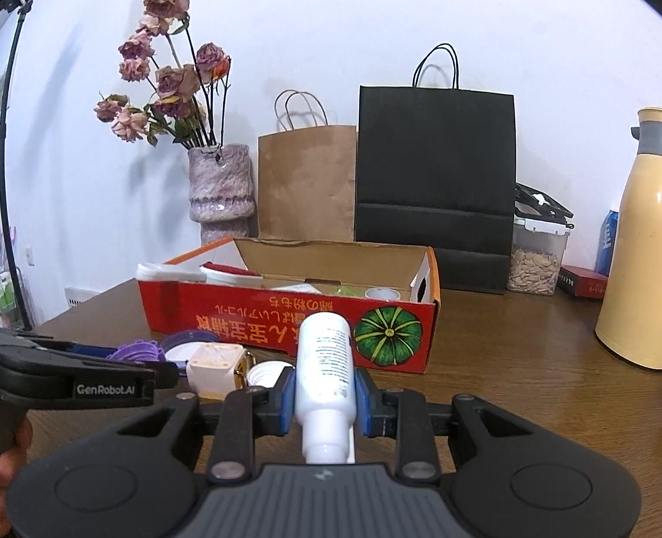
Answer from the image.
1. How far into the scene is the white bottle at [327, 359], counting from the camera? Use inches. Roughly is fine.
5 in
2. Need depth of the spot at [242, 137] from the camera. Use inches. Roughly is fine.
26 in
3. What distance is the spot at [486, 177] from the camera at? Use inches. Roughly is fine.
18 in
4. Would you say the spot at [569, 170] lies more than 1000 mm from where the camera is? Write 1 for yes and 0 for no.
0
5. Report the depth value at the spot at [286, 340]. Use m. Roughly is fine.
0.30 m
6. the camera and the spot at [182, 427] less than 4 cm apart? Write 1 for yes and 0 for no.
0
